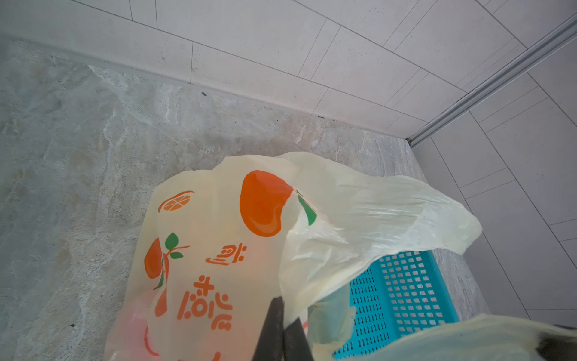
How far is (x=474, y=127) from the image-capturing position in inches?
26.07

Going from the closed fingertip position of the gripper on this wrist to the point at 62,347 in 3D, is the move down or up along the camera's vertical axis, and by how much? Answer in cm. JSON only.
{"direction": "down", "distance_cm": 10.1}

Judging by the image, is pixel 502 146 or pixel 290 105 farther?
pixel 502 146

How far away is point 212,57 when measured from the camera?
419 mm

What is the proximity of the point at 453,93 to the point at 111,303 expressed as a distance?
0.93 metres

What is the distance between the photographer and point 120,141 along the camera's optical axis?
12.49 inches

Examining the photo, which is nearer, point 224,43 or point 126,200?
point 126,200

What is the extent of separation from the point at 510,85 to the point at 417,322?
70.3 cm

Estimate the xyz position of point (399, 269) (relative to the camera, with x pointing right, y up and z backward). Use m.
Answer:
(0.240, -0.146, -0.403)

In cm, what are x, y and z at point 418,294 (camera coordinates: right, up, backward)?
(25.3, -17.5, -36.5)

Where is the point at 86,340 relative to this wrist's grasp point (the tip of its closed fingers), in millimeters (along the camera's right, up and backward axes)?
(-209, -100, -122)

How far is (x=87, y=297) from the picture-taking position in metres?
0.23

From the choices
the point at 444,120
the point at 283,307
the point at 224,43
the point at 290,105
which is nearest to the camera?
the point at 283,307

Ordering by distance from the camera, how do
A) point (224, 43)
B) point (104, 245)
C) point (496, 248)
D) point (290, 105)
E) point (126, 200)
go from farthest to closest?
point (496, 248)
point (290, 105)
point (224, 43)
point (126, 200)
point (104, 245)

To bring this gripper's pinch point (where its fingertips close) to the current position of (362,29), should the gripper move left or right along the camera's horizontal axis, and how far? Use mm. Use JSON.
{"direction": "right", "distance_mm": 176}

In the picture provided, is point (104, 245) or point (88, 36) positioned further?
point (88, 36)

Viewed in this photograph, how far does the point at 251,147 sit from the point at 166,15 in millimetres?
253

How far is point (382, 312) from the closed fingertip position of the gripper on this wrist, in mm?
381

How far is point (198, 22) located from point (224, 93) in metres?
0.12

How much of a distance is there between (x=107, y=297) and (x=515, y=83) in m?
1.03

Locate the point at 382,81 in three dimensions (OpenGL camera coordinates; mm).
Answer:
(278, 275, -541)

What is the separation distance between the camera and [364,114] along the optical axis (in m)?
0.63

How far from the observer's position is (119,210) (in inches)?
10.96

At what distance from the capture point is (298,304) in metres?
0.09

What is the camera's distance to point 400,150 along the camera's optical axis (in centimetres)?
69.6

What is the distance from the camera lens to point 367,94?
570 mm

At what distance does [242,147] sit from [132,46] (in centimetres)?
26.3
